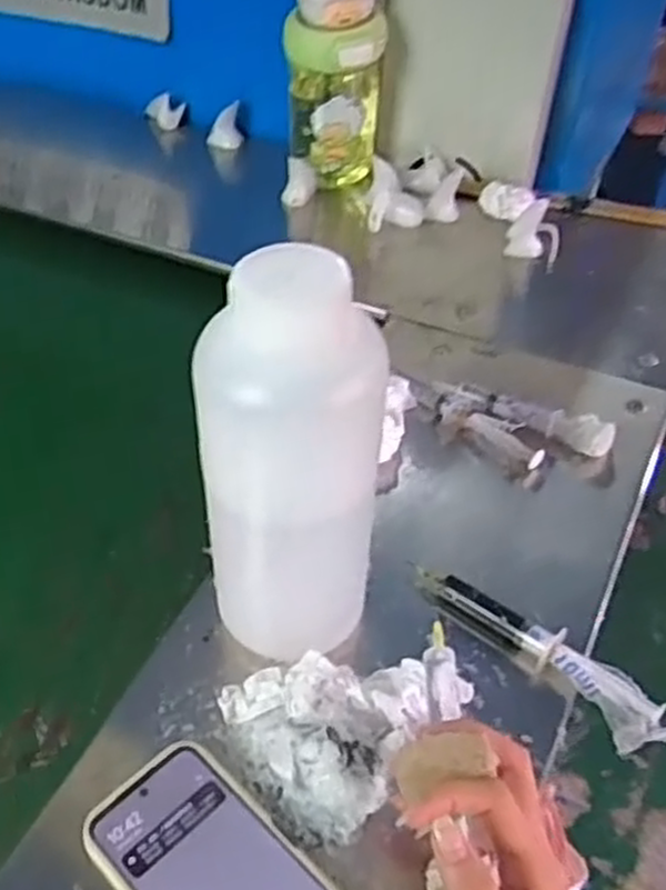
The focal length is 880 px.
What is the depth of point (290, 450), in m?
0.430
